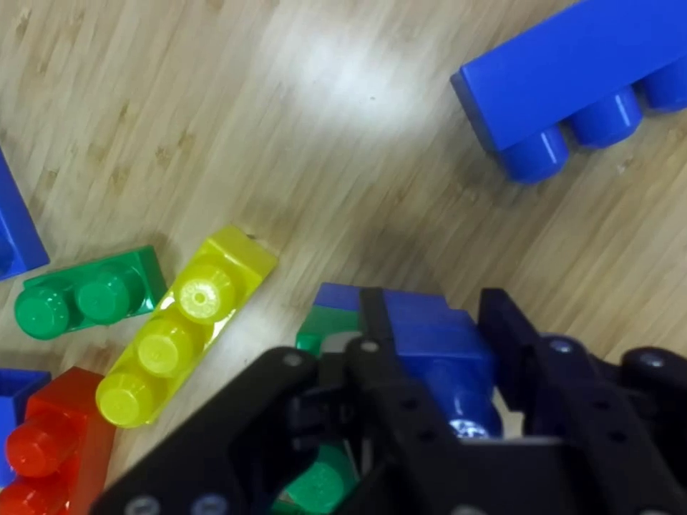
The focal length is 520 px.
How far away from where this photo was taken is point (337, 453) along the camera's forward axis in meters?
0.177

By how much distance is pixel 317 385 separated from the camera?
0.118 metres

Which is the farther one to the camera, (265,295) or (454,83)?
(265,295)

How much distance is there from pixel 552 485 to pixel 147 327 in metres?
0.176

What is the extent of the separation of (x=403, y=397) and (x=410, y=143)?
16.9 cm

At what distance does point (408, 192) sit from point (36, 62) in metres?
0.187

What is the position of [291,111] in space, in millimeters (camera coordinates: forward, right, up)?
(246, -24, 68)

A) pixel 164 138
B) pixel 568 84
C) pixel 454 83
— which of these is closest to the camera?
pixel 568 84

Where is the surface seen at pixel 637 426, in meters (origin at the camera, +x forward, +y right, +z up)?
(0.091, 0.051, -0.029)

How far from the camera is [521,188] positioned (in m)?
0.247

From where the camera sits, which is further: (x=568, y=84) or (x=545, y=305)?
(x=545, y=305)

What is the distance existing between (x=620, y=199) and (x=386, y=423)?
0.668 ft

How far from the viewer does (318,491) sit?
0.590 feet

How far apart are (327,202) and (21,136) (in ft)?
0.504

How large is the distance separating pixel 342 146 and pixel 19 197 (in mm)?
164

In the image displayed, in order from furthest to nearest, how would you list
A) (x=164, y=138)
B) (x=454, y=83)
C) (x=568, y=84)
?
(x=164, y=138)
(x=454, y=83)
(x=568, y=84)

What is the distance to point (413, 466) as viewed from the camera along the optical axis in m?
0.079

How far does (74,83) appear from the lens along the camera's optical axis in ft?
0.819

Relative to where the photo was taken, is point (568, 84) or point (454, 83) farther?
point (454, 83)

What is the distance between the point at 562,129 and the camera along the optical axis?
0.767 feet

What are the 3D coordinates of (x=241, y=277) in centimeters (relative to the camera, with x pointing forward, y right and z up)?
(22.4, -4.4, -0.8)

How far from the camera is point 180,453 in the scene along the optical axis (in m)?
0.089

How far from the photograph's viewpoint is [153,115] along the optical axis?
0.821ft
